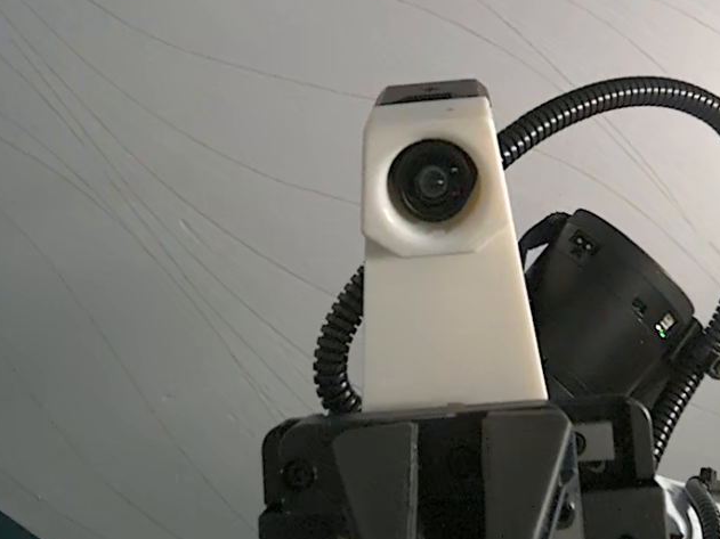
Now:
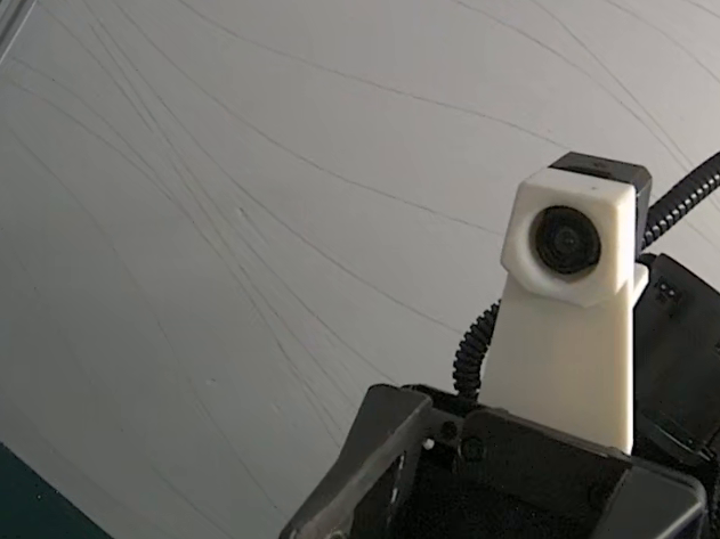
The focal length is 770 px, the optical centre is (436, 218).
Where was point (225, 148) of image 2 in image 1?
[162, 160]
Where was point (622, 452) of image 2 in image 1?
moved
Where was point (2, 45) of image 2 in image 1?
out of view
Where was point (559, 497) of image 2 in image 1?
moved
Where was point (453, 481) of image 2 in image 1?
moved
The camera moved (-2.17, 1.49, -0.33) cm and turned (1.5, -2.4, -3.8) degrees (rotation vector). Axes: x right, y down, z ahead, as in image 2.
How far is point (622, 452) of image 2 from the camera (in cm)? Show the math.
Same point in image 1: it moved, so can't triangulate
Estimated depth ~ 22.8 cm
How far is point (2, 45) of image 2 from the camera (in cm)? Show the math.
Same point in image 1: out of view, so can't triangulate
Estimated depth ~ 81.5 cm
